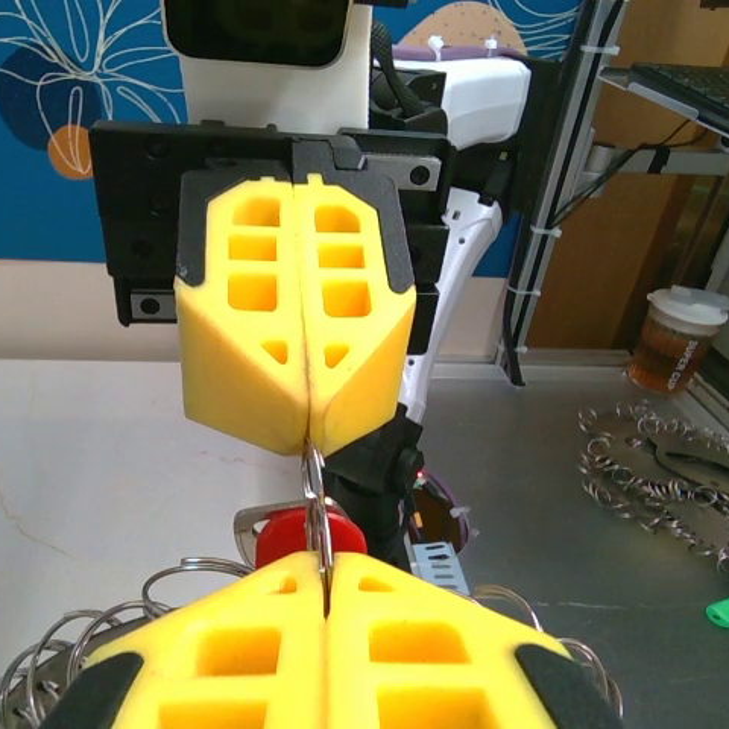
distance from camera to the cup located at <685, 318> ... 75cm
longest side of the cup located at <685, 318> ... 14cm
